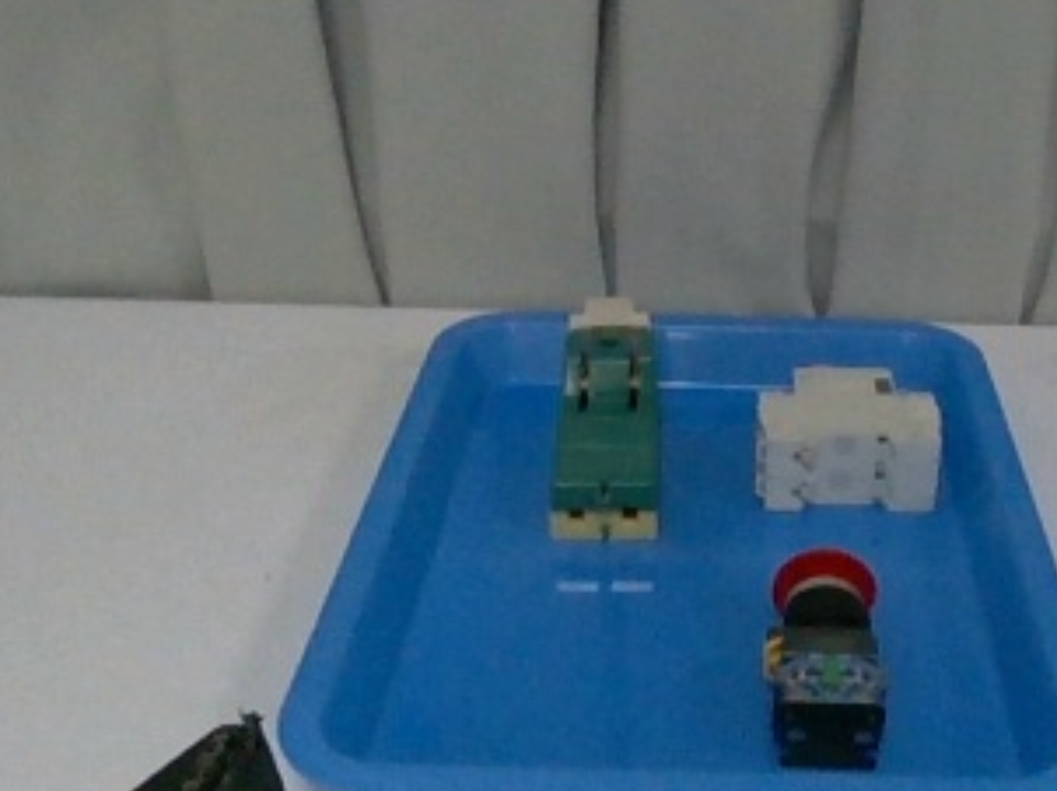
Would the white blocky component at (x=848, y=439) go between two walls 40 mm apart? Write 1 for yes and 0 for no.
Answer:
0
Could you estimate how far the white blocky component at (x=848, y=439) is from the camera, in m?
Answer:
~0.581 m
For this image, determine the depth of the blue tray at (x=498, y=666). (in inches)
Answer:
~20.0 in
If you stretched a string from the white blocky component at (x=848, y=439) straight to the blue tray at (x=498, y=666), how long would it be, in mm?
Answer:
~174 mm
